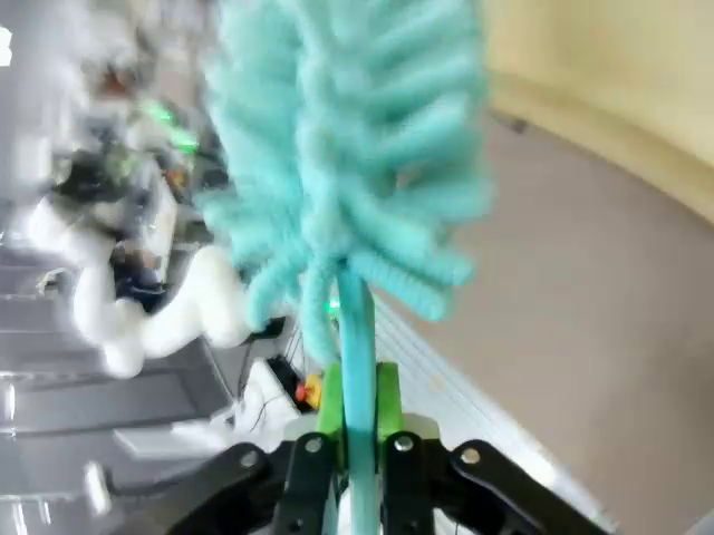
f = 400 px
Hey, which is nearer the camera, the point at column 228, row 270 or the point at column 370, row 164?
The point at column 370, row 164
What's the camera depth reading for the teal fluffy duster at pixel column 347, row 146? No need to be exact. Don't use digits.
Nine centimetres
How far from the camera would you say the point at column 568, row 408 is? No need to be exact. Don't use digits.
Fifty-one centimetres
